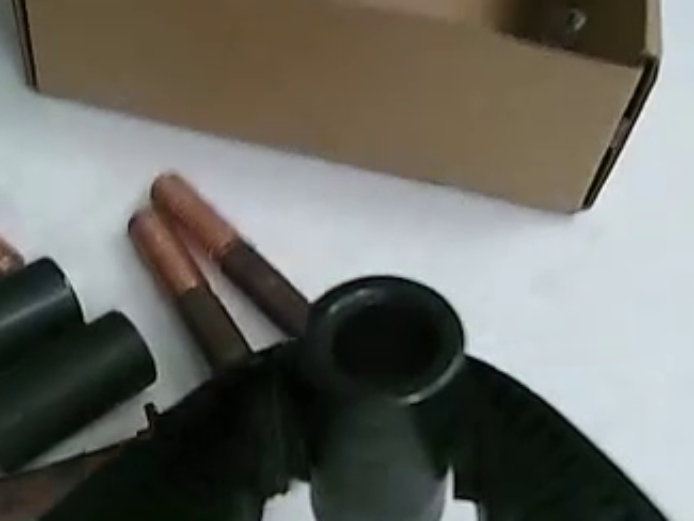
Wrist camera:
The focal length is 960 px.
**Assess if the surface at (24, 325) is at a larger distance from the camera than the surface at (82, 188).**
no

**Need depth of the surface at (163, 75) from the camera. Answer in millimeters. Tell me briefly.**
The surface at (163, 75) has a depth from the camera of 249 mm.

**What's the distance to the surface at (235, 13) from the camera position, in millimeters? Tell me briefly.**
The surface at (235, 13) sits 232 mm from the camera.

**In this picture, how far from the camera is the surface at (584, 319), in millimeters? Tell me briefly.**
In this image, the depth of the surface at (584, 319) is roughly 239 mm.

**How far from the surface at (163, 75) is the surface at (82, 188), in millimeters? Tell me briefly.**
The estimated distance from the surface at (163, 75) to the surface at (82, 188) is 35 mm.

**How far is the surface at (359, 436) from where the picture was taken, in millimeters? Tell me briefly.**
The camera is separated from the surface at (359, 436) by 115 mm.

**depth from camera for the surface at (368, 415)
Answer in millimeters. Tell me briefly.**
The surface at (368, 415) has a depth from the camera of 111 mm.

